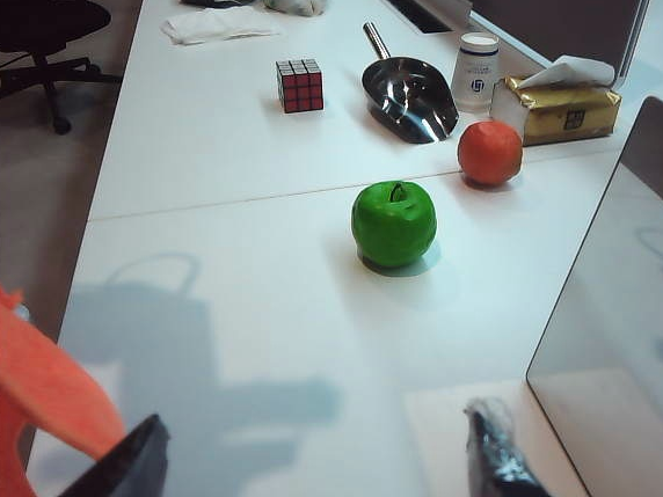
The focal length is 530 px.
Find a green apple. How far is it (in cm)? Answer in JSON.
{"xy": [394, 225], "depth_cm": 45.7}
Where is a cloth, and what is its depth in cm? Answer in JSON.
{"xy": [209, 24], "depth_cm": 105.8}
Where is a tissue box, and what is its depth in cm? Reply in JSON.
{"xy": [544, 114], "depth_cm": 67.6}
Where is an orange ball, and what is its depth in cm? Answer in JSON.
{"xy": [490, 146], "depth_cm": 57.7}
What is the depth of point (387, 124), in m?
0.748
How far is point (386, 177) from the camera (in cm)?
63.4
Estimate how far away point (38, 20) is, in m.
2.242
